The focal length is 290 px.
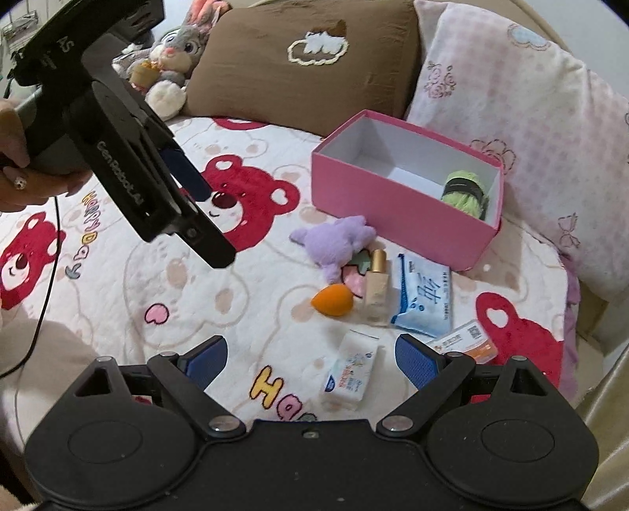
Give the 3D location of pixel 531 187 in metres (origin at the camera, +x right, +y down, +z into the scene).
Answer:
(0.417, -0.162, 0.422)

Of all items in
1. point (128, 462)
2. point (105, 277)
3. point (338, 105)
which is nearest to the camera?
point (128, 462)

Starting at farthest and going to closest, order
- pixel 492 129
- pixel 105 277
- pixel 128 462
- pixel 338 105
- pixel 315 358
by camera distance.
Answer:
pixel 338 105, pixel 492 129, pixel 105 277, pixel 315 358, pixel 128 462

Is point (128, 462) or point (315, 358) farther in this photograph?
point (315, 358)

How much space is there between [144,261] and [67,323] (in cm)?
15.7

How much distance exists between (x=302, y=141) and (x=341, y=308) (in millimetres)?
418

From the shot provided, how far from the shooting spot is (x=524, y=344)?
1.087ft

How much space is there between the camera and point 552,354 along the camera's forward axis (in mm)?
316

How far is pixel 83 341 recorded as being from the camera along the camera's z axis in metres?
0.296

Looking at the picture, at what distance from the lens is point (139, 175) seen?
9.1 cm

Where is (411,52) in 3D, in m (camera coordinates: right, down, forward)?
(0.198, -0.434, 0.432)

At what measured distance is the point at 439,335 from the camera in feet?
1.111

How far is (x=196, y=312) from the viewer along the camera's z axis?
35.4 centimetres

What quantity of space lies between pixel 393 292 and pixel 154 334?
1.011 feet

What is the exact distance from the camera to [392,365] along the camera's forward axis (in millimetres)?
327

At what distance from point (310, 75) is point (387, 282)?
452 millimetres

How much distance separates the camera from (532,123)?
14.18 inches

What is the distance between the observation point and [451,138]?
47.0 centimetres

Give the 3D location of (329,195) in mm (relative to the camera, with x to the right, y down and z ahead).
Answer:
(27, -116, 429)

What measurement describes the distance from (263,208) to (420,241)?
25.6 cm

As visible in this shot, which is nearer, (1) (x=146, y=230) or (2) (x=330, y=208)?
(1) (x=146, y=230)

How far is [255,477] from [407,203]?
1.232 ft

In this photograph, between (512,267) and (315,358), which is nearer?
(315,358)
